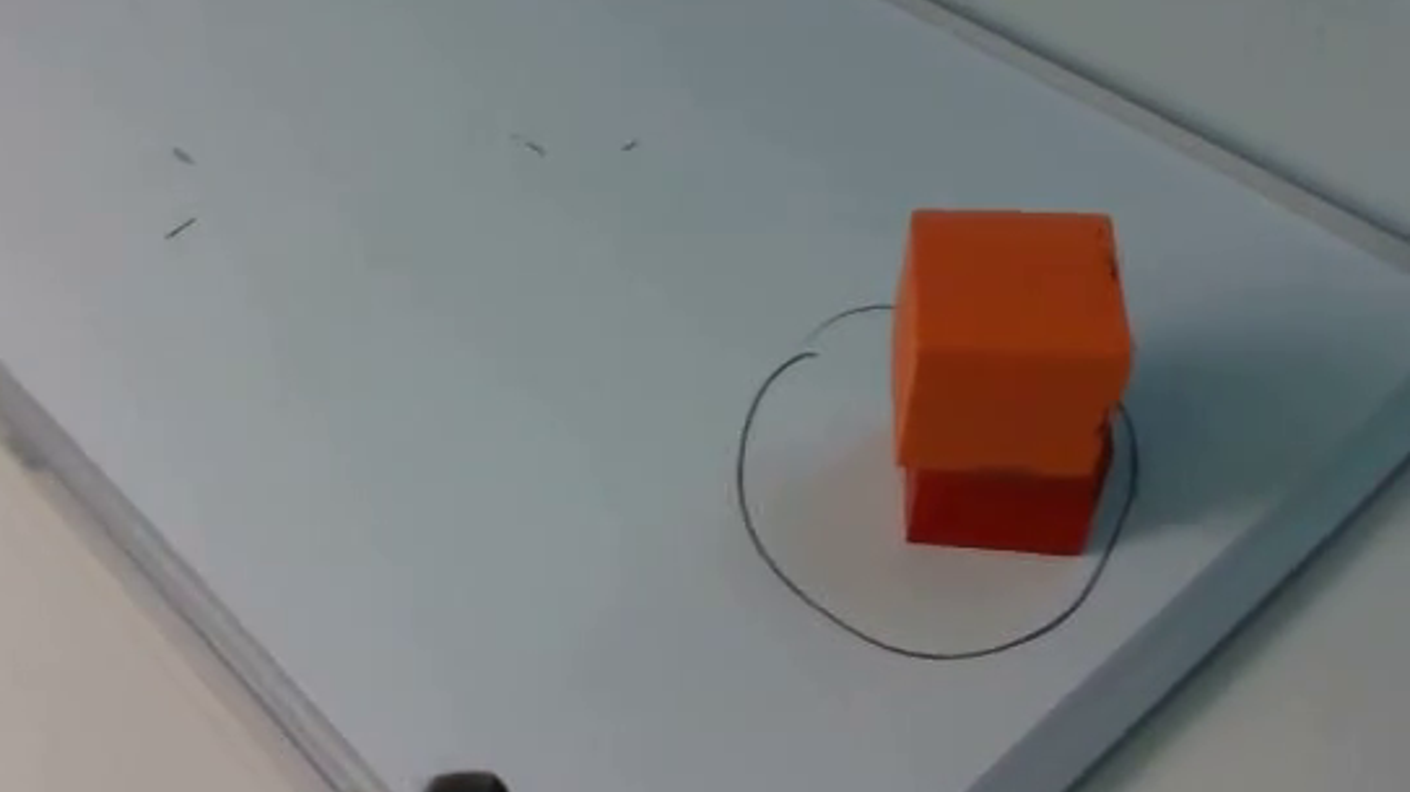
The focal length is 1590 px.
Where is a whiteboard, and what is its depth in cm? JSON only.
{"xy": [385, 180], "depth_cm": 59.7}
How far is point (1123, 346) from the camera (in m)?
0.39
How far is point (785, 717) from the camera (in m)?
0.44
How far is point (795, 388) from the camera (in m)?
0.52
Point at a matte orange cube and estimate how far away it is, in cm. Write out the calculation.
Location: (1008, 333)
Endpoints: (1008, 471), (1017, 211)
Size in pixels = √((1017 − 1008)² + (471 − 211)²) = 260 px
Actual size ≈ 6.8 cm
Depth = focal length × actual size / size in pixels = 1590 × 6.8 / 260 = 41.6 cm
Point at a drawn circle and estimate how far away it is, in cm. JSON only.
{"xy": [819, 484], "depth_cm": 49.0}
